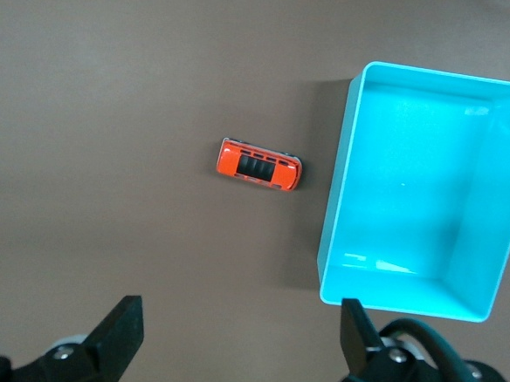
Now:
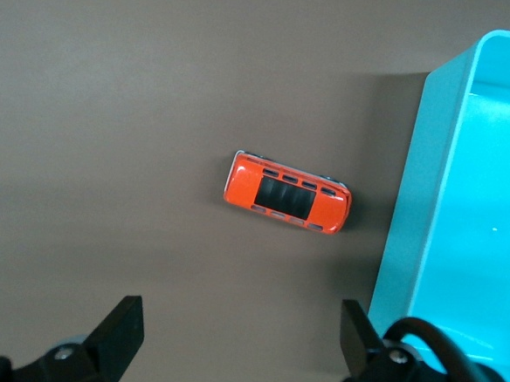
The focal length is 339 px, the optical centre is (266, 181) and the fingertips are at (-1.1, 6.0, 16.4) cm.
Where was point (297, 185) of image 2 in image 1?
[263, 160]
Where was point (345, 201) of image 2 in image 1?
[295, 168]
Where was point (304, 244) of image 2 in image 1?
[270, 198]
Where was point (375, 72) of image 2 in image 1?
[316, 80]
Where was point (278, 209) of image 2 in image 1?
[252, 176]
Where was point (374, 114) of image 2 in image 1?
[316, 109]
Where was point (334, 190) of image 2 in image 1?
[287, 162]
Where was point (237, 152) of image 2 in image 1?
[224, 139]
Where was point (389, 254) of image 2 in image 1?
[327, 201]
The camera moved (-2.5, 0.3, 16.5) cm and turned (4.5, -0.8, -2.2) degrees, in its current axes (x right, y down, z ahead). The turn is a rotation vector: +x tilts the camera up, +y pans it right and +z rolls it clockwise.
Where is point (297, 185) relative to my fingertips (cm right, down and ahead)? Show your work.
In image 1: (263, 160)
Lens distortion: small
With the camera's turn undone = (263, 160) rotated by (-4.5, 0.8, 2.2) degrees = (268, 187)
Shift in x = 268 − 297 = -29 px
Pixels from centre = 268 − 266 = 2 px
Depth = (focal length × move right − pixels from centre × move ahead) ÷ shift = (339 × (-2.5) − 2 × 16.5) ÷ (-29) = (-847.5 − 33) ÷ (-29) = -880.5 ÷ (-29) = 30.4 cm
Right of the camera = (x − centre x) × depth ÷ focal length = (297 − 266) × 30.4 ÷ 339 = 2.8 cm
Down from the camera = (y − centre y) × depth ÷ focal length = (185 − 181) × 30.4 ÷ 339 = 0.4 cm
From the fingertips = (right, down, depth) − fingertips = (2.8, 0.4, 30.4) − (-1.1, 6.0, 16.4) = (3.9, -5.6, 14.0) cm
Would the fingertips close on that exact spot? no
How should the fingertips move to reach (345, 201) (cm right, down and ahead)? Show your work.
In image 1: (295, 168)
Lens distortion: small
With the camera's turn undone = (295, 168) rotated by (-4.5, 0.8, 2.2) degrees = (300, 196)
Shift in x = 300 − 345 = -45 px
Pixels from centre = 300 − 266 = 34 px
Depth = (focal length × move right − pixels from centre × move ahead) ÷ shift = (339 × (-2.5) − 34 × 16.5) ÷ (-45) = (-847.5 − 561) ÷ (-45) = -1408.5 ÷ (-45) = 31.3 cm
Right of the camera = (x − centre x) × depth ÷ focal length = (345 − 266) × 31.3 ÷ 339 = 7.3 cm
Down from the camera = (y − centre y) × depth ÷ focal length = (201 − 181) × 31.3 ÷ 339 = 1.8 cm
From the fingertips = (right, down, depth) − fingertips = (7.3, 1.8, 31.3) − (-1.1, 6.0, 16.4) = (8.4, -4.2, 14.9) cm
Would the fingertips close on that exact spot? no
